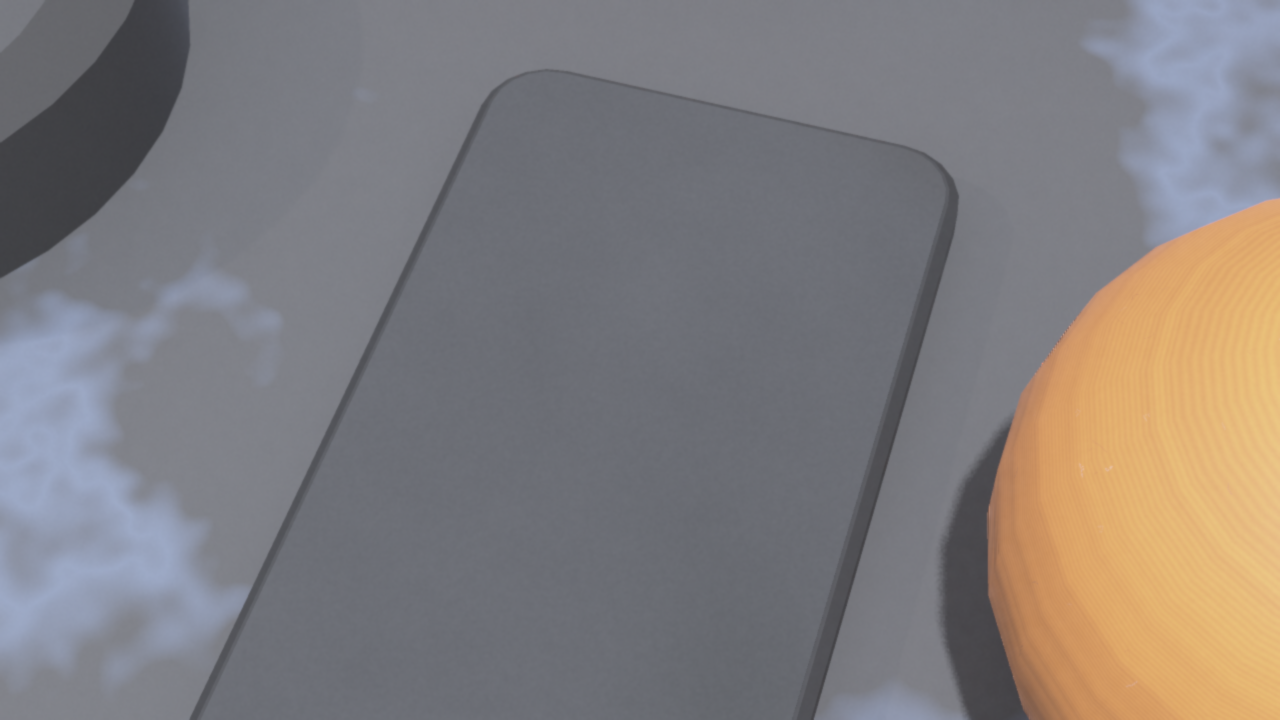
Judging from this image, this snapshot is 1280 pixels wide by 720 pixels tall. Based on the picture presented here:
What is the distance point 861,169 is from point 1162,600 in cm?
11.0

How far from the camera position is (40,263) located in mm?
291

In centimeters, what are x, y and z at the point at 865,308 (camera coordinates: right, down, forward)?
(3.0, -0.7, 27.3)

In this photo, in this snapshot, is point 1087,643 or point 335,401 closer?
point 1087,643

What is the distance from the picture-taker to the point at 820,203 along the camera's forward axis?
28.3cm

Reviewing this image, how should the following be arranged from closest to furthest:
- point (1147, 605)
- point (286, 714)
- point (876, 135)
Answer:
point (1147, 605) < point (286, 714) < point (876, 135)

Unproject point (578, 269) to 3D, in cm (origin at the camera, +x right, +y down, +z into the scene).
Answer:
(-0.8, -1.2, 27.8)

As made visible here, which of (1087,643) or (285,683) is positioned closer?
(1087,643)

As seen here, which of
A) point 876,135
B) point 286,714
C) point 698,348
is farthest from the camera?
point 876,135

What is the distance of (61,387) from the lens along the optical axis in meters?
0.279

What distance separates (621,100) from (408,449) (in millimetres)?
66

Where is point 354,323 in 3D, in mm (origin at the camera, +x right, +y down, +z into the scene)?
(-40, -5, 284)

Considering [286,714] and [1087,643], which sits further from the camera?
[286,714]

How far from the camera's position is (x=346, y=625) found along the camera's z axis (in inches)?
9.75

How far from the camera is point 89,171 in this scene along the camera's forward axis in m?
0.290

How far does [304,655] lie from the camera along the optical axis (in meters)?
0.246

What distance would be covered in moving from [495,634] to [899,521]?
56 millimetres

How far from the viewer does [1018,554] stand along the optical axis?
210 mm

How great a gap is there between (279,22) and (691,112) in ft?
0.230

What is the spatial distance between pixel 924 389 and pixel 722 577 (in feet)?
0.145

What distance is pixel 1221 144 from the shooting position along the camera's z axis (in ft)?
0.979

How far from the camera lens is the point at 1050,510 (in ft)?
0.669
